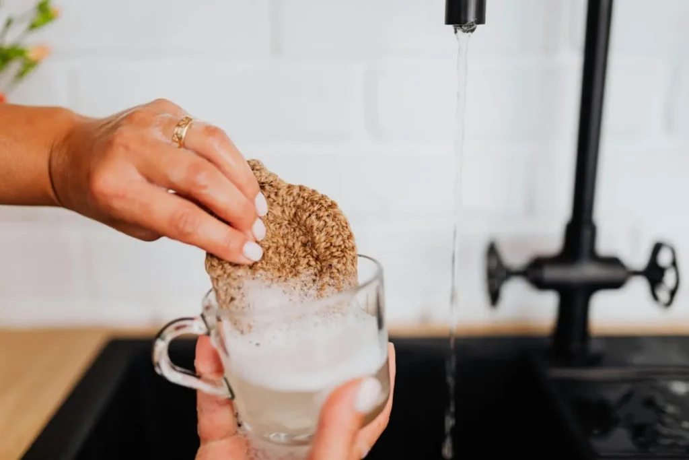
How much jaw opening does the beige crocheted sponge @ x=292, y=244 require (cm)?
The beige crocheted sponge @ x=292, y=244: about 7.6 centimeters.
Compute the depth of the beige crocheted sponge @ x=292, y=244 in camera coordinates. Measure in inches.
Roughly 19.4 inches from the viewpoint.
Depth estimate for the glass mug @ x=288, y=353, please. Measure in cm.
Close to 45.6 centimeters.
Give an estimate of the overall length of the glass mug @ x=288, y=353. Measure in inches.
That's around 4.3 inches.
